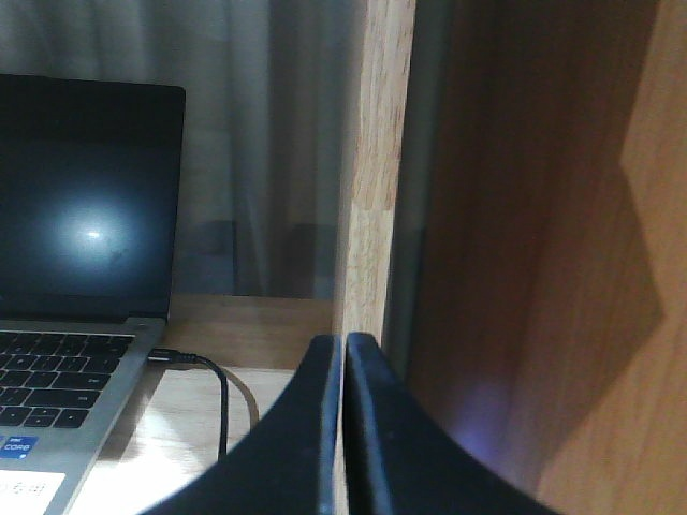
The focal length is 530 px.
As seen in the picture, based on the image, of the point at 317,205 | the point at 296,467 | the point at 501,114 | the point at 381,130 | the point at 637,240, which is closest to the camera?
the point at 296,467

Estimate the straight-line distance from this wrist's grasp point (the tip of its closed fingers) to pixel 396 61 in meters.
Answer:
0.12

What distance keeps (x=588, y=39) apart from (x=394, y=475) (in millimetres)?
359

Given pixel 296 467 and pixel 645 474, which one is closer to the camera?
pixel 296 467

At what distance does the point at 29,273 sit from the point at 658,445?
515 mm

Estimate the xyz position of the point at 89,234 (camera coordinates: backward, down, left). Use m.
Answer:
(-0.503, -0.005, 0.238)

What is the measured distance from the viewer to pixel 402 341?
2.372 feet

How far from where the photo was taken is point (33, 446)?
0.35 meters

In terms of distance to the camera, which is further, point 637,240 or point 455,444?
point 637,240

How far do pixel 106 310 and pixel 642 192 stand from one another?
0.45 m

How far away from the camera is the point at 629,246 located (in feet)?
1.03

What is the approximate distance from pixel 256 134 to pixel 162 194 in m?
0.15

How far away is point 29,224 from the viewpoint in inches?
19.52

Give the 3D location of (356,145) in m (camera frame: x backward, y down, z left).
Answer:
(-0.207, -0.037, -0.006)

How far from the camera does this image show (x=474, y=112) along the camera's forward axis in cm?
54.5

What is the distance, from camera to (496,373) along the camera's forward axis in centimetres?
47.6

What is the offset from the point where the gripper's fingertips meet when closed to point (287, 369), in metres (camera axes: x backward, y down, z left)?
(-0.368, 0.089, 0.051)

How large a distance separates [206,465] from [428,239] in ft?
1.32

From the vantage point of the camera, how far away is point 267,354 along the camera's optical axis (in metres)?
0.51

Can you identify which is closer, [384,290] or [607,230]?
[384,290]

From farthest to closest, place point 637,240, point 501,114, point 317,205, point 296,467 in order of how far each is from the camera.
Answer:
1. point 317,205
2. point 501,114
3. point 637,240
4. point 296,467

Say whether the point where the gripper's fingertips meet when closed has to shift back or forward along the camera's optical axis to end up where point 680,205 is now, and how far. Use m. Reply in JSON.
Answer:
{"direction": "forward", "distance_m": 0.153}

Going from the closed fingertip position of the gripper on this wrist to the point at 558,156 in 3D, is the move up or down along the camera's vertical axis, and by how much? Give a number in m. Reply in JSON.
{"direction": "up", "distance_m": 0.091}

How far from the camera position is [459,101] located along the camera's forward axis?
587 mm

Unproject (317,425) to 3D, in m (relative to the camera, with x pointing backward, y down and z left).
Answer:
(-0.080, 0.028, 0.004)

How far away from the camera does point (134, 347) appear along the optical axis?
467 mm

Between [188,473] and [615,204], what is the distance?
0.33 meters
